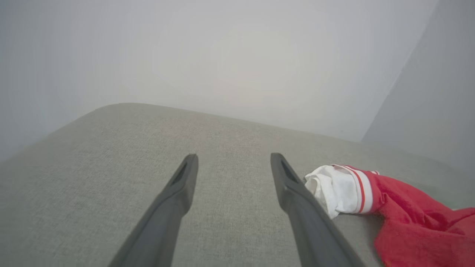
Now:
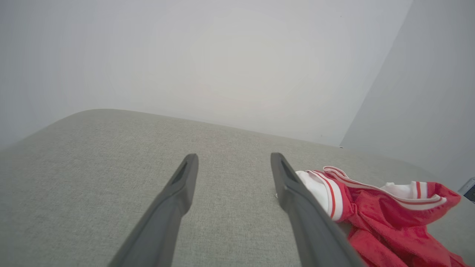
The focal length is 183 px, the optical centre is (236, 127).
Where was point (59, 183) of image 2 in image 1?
[95, 172]
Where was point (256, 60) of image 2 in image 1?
[275, 53]
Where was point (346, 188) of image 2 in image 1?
[375, 180]
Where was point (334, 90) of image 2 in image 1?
[356, 84]
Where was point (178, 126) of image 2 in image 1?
[200, 120]
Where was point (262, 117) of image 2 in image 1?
[281, 112]
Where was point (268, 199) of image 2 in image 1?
hidden
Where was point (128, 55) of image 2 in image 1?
[150, 51]
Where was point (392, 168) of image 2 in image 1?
[419, 165]
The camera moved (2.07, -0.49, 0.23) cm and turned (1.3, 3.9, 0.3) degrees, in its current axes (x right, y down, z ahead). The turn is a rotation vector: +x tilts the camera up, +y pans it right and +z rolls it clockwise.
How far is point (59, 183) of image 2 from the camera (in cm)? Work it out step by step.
Same point in image 1: (95, 172)
Lens distortion: too large to triangulate
Depth ≈ 23.3 cm
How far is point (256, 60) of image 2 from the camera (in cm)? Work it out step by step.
Same point in image 1: (275, 53)
Lens distortion: small
Corrected for the turn = (275, 53) rotated by (-1.3, -3.9, -0.3) degrees = (261, 58)
Disparity in x = 261 − 256 = 5 px, too small to triangulate
Depth ≈ 61.1 cm
